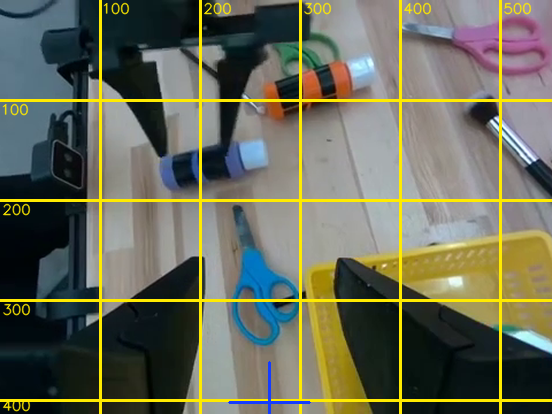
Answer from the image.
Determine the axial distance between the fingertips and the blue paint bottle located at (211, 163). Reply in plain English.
Ignoring sideways offset, the blue paint bottle located at (211, 163) is ahead of the fingertips along the approach axis by 9.5 in.
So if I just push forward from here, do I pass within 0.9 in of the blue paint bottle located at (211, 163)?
No
